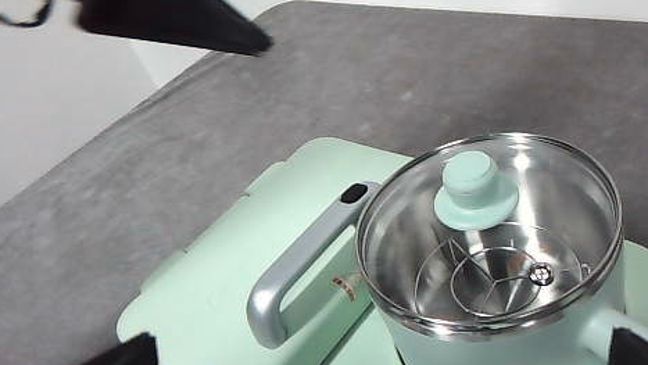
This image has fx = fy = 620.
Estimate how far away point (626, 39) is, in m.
0.72
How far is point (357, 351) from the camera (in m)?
0.44
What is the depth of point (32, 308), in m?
0.67
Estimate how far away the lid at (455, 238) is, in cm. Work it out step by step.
Physical span: about 15.3 cm
Endpoints: (360, 258), (619, 206)
Span in the image = sqrt((619 - 360)^2 + (258 - 206)^2) = 264 px
Distance = focal length * physical span / span in the image = 620 * 15.3 / 264 = 35.9 cm
